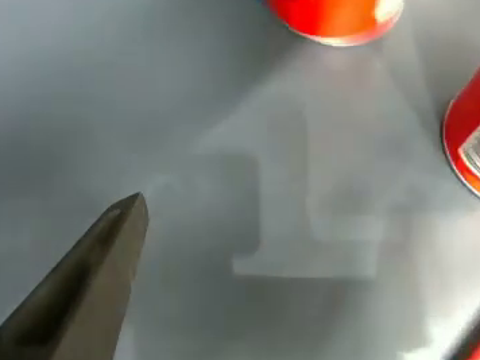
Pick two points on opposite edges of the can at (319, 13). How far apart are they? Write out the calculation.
Actual size ≈ 5.8 cm
Endpoints: (275, 13), (399, 13)
Size in the image = 399 − 275 = 124 px
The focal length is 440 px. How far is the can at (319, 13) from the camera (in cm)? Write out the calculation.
Distance = focal length × actual size / size in the image = 440 × 5.8 / 124 = 20.6 cm
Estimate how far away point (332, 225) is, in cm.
18.7
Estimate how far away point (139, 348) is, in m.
0.173
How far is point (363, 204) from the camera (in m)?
0.190
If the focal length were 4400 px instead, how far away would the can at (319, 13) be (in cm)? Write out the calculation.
Distance = focal length × actual size / size in the image = 4400 × 5.8 / 124 = 205.8 cm
